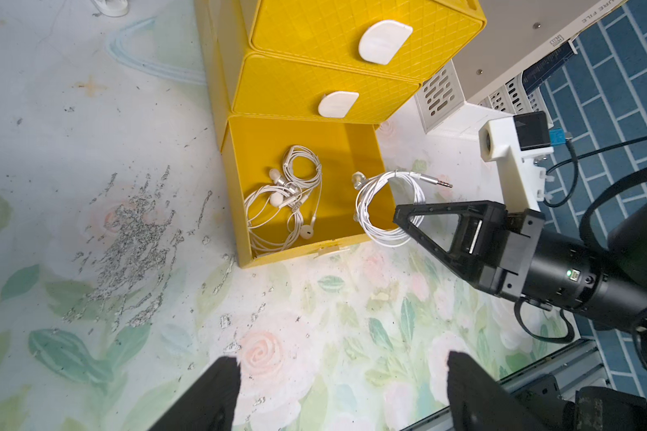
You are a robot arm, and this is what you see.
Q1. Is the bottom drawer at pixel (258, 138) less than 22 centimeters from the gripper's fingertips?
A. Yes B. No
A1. B.

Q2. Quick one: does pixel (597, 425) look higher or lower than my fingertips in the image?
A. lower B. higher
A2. A.

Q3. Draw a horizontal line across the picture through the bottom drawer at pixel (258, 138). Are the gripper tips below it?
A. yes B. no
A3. A.

